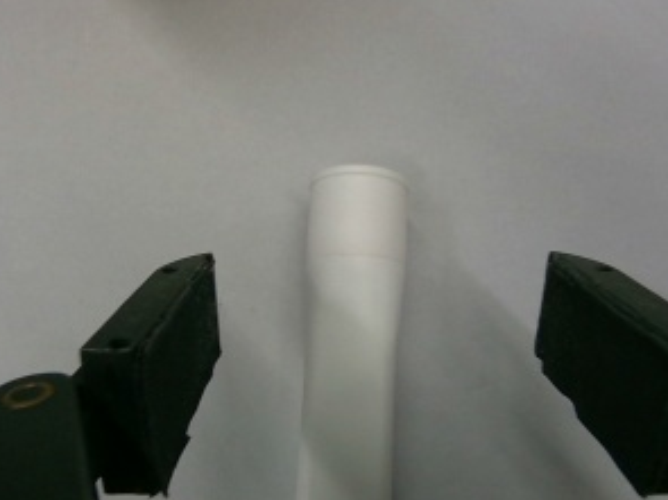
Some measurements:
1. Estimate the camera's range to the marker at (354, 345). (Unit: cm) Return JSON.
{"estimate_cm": 11.7}
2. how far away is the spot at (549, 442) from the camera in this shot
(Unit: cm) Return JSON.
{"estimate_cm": 11.6}
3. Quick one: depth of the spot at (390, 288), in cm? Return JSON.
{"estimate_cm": 11.8}
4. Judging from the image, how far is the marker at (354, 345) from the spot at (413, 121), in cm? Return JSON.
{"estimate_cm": 6.7}
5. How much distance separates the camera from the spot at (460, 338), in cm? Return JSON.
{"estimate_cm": 12.3}
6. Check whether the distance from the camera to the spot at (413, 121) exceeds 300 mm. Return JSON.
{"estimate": false}
